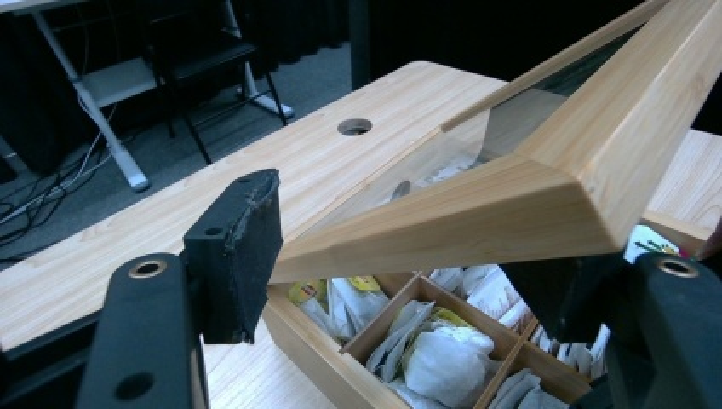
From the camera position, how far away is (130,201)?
1.558 metres

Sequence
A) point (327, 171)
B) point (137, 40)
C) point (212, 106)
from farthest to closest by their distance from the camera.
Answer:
1. point (212, 106)
2. point (137, 40)
3. point (327, 171)

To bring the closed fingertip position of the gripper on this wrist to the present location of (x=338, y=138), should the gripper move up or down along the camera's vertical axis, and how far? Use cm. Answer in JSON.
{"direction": "up", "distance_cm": 9.3}

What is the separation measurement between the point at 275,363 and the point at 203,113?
2.147 m

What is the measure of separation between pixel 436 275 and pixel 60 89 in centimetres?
221.0

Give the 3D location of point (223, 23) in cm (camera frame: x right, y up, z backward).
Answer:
(-71.5, 94.7, -191.2)

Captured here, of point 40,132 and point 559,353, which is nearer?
point 559,353

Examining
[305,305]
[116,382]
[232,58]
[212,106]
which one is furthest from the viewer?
[212,106]

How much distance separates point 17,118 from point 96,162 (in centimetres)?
33.4

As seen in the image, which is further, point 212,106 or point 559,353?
point 212,106

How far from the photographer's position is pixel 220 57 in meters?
1.500

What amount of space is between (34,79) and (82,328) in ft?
7.406

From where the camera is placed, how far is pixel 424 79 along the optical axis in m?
0.636

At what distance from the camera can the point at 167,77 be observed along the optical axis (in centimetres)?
142.0

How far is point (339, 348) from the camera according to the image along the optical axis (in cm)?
20.4

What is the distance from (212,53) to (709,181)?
64.21 inches

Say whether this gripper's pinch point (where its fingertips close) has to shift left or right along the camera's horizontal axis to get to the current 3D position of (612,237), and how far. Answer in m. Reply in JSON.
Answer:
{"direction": "right", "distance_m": 0.032}

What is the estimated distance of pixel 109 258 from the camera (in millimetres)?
376

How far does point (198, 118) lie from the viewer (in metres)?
2.094

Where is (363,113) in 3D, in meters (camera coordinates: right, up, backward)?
(0.003, 0.139, -0.562)

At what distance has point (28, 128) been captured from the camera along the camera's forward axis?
167.3 cm

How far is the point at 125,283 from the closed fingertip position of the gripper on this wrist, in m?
0.070

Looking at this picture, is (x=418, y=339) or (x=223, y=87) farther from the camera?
(x=223, y=87)

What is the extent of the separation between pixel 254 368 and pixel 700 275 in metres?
0.275

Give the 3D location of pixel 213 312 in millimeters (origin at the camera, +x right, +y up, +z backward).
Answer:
(-33, -24, -82)

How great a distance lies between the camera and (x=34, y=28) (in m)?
1.589

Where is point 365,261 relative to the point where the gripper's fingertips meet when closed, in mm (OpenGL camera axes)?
(-9, -17, -12)
